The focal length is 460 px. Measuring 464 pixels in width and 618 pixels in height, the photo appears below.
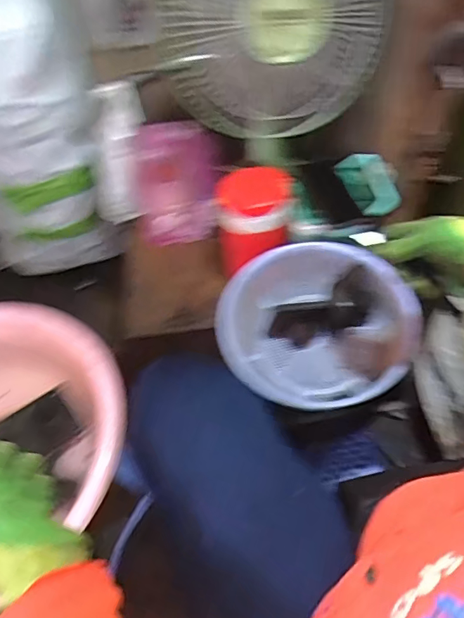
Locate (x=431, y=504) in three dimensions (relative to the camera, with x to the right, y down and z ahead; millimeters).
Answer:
(140, 137, 324)

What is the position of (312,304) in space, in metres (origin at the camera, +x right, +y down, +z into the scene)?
(0.131, -0.008, 0.754)

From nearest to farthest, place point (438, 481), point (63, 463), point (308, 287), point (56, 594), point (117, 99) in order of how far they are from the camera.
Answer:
point (56, 594) → point (438, 481) → point (63, 463) → point (308, 287) → point (117, 99)

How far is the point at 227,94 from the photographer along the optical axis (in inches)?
30.72

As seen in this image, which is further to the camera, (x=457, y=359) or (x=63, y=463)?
(x=457, y=359)

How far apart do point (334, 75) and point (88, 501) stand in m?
0.82

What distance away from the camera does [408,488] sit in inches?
14.50

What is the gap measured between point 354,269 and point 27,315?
20.17 inches

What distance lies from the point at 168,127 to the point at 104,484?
661mm

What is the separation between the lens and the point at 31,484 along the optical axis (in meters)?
0.41

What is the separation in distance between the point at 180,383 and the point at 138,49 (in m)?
0.85

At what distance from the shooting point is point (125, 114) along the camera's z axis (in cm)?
89.9

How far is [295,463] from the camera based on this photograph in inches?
30.17

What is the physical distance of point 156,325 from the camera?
0.93 meters

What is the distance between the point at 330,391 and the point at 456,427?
430 mm

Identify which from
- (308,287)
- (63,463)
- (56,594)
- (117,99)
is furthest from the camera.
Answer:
(117,99)

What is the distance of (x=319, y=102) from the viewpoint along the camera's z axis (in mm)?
787

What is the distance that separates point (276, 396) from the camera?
0.61 metres

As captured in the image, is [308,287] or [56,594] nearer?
[56,594]

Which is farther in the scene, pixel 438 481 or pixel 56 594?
pixel 438 481

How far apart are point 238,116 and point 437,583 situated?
29.30 inches

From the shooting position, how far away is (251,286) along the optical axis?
2.425 feet

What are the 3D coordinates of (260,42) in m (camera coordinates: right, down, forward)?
(0.045, -0.417, 0.725)
